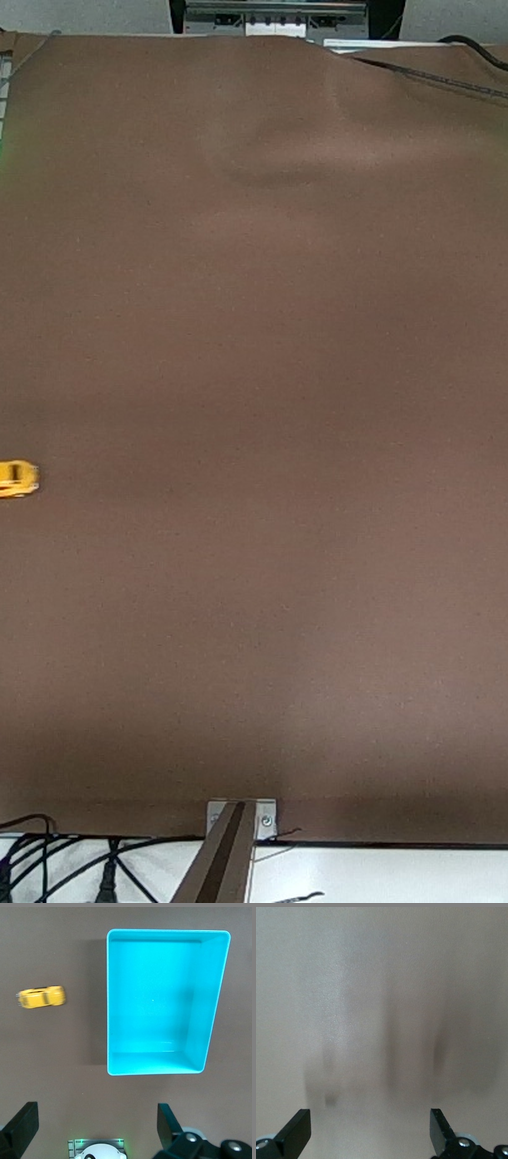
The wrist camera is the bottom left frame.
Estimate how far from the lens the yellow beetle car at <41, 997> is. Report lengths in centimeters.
48 cm
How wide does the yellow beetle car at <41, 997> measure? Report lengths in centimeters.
5 cm
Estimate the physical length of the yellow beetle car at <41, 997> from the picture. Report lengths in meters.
0.12 m
